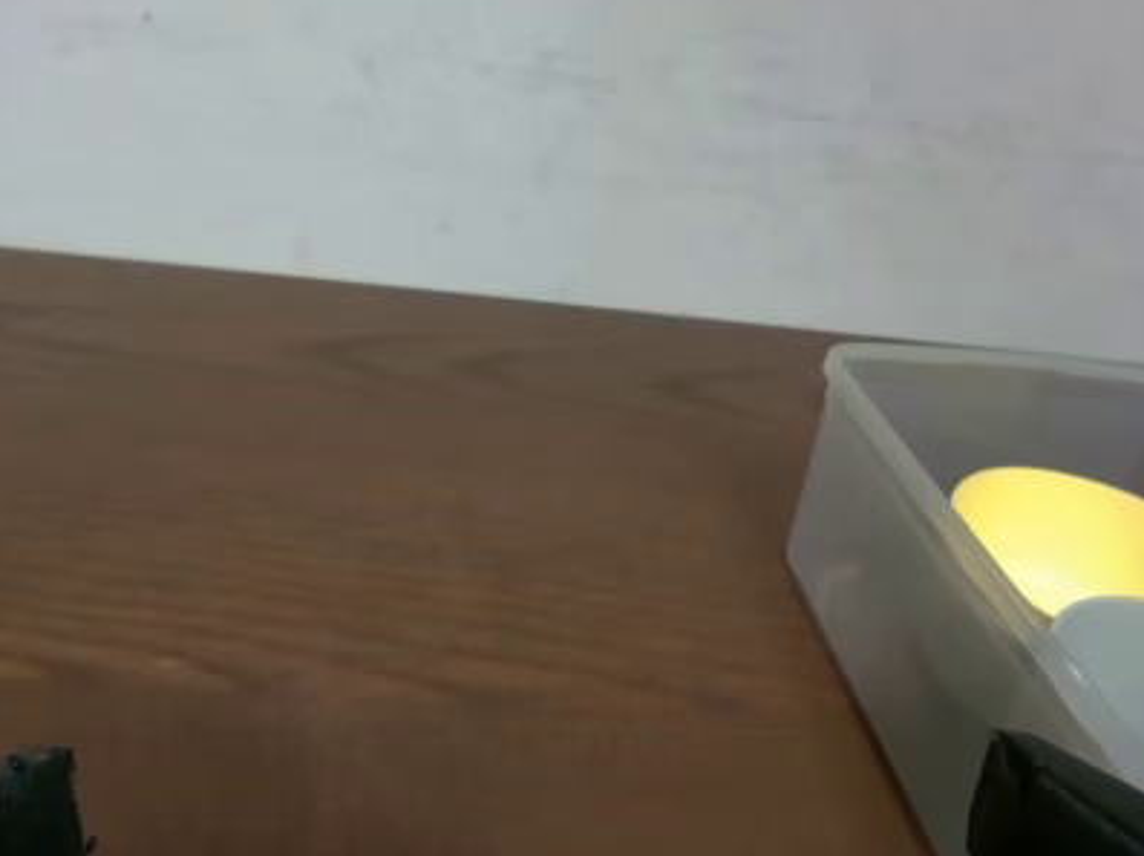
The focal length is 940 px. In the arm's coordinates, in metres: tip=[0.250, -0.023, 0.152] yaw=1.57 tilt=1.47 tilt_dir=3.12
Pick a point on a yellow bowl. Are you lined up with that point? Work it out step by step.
Yellow bowl: pixel (1122, 549)
Going straight down, the gripper lands: below the image
Offset right in the image ≈ 0.257 m
Offset up in the image ≈ 0.221 m
Image right, in the arm's axes = (cos(yaw), sin(yaw)) = (cos(1.57), sin(1.57)) = (0.001, 1.000)
Image up, in the arm's axes = (-sin(yaw), cos(yaw)) = (-1.000, 0.001)
Move = offset right × image right + offset up × image up = 0.257 × (0.001, 1.000) + 0.221 × (-1.000, 0.001) = (-0.221, 0.257) m
New position = tip + move = (0.250, -0.023) + (-0.221, 0.257) = (0.029, 0.234) m
Distance to move = √((-0.221)² + 0.257²) = 0.339 m
Lined up (within 0.02 m)? 0.339 ≥ 0.02, so no
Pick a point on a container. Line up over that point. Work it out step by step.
Container: pixel (877, 600)
Going straight down, the gripper lands: below the image
Offset right in the image ≈ 0.150 m
Offset up in the image ≈ 0.187 m
Image right, in the arm's axes = (cos(yaw), sin(yaw)) = (cos(1.57), sin(1.57)) = (0.001, 1.000)
Image up, in the arm's axes = (-sin(yaw), cos(yaw)) = (-1.000, 0.001)
Move = offset right × image right + offset up × image up = 0.150 × (0.001, 1.000) + 0.187 × (-1.000, 0.001) = (-0.187, 0.150) m
New position = tip + move = (0.250, -0.023) + (-0.187, 0.150) = (0.063, 0.127) m
Distance to move = √((-0.187)² + 0.150²) = 0.240 m
Already lined up (within 0.02 m)? 0.240 ≥ 0.02, so no
